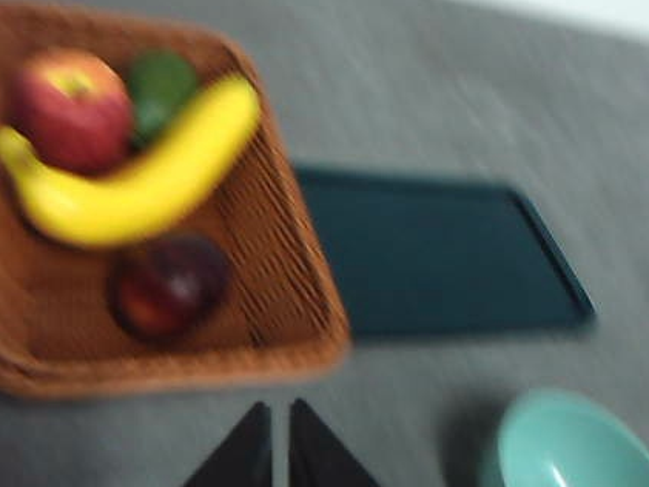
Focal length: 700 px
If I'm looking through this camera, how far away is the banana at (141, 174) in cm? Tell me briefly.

The banana at (141, 174) sits about 41.2 cm away.

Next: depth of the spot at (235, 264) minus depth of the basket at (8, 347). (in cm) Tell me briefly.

Something like 15.2 cm.

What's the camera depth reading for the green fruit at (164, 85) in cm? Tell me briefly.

It's 45.5 cm away.

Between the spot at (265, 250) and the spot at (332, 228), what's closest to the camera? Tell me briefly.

The spot at (265, 250) sits closer.

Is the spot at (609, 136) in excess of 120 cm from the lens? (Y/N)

N

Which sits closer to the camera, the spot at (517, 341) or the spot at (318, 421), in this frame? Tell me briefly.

It looks like the spot at (318, 421) is nearer.

